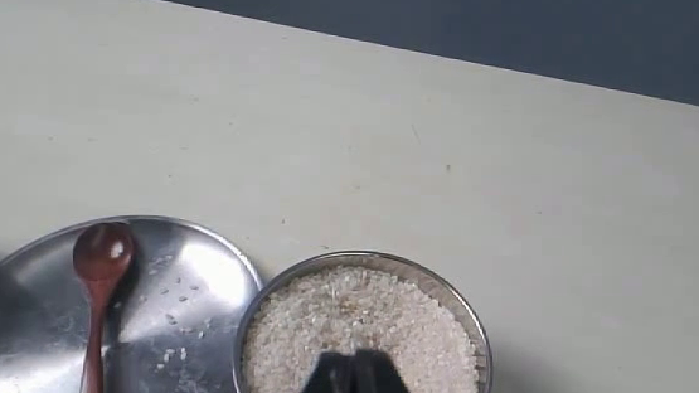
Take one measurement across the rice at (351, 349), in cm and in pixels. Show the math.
Actual size: about 12.6 cm
Edge pixels: (247, 339), (475, 361)
Size in the image = sqrt((475 - 247)^2 + (361 - 339)^2) = 229 px
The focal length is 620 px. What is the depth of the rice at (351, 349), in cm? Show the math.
Distance from the camera = focal length * actual size / size in the image = 620 * 12.6 / 229 = 34.1 cm
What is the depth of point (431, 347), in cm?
35.3
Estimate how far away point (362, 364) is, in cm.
10.8
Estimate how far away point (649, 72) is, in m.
0.876
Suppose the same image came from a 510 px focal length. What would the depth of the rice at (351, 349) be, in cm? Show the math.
Distance from the camera = focal length * actual size / size in the image = 510 * 12.6 / 229 = 28.1 cm
